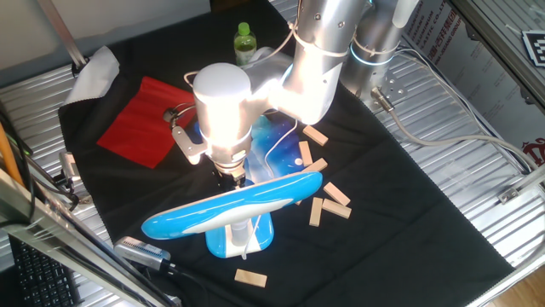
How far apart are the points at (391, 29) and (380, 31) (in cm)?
2.7
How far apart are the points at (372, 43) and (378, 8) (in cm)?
10.5
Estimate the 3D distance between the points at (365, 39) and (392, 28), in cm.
7.7
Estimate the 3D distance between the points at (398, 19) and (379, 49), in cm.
11.1
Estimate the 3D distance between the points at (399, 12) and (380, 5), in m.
0.05
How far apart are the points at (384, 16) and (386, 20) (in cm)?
1.2
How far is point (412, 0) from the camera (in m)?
0.89
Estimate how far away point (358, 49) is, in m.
1.07
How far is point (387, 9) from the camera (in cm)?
92.5
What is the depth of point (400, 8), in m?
0.90
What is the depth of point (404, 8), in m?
0.90
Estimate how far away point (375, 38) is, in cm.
101.0
